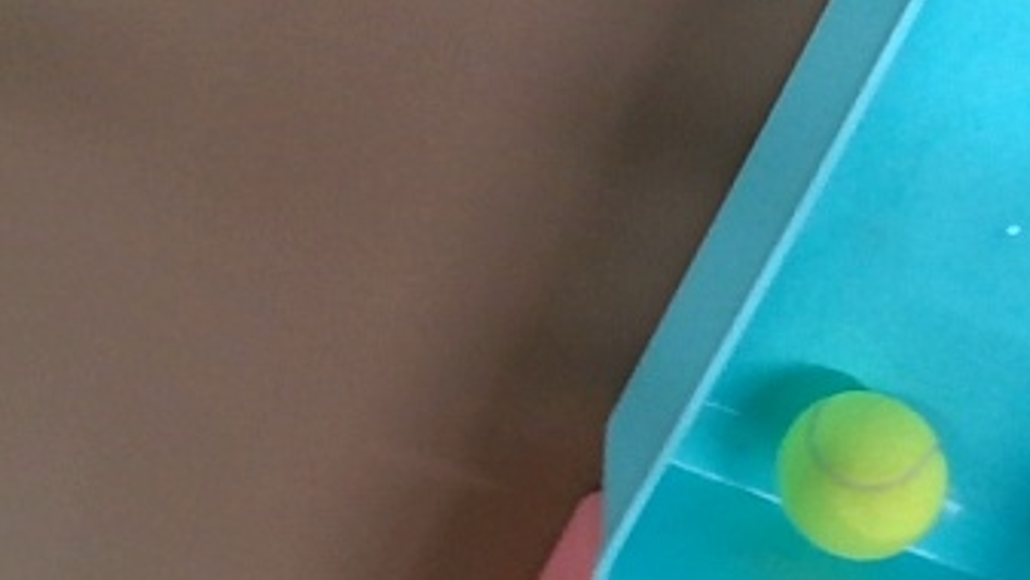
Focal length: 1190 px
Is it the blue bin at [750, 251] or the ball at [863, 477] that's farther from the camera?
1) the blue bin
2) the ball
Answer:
2
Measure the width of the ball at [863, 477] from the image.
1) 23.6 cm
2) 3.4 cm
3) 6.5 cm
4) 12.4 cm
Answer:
3
